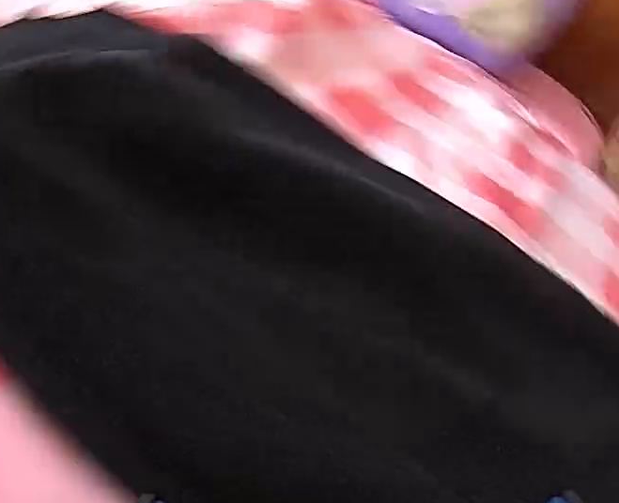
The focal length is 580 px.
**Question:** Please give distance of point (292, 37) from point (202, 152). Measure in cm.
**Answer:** 23.5

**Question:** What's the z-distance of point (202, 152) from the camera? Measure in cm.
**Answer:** 19.4

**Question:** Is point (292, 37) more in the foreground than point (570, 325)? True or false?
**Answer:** False.

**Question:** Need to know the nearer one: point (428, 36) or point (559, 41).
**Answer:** point (428, 36)

